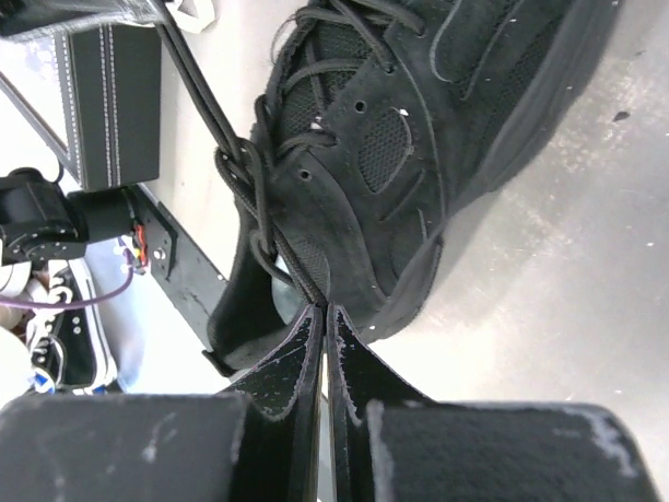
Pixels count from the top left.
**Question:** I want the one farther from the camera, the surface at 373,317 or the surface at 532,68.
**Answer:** surface at 373,317

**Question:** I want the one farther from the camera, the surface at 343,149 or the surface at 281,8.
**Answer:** surface at 281,8

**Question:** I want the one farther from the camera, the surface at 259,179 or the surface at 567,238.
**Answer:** surface at 567,238

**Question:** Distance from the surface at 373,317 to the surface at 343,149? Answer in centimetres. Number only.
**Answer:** 9.9

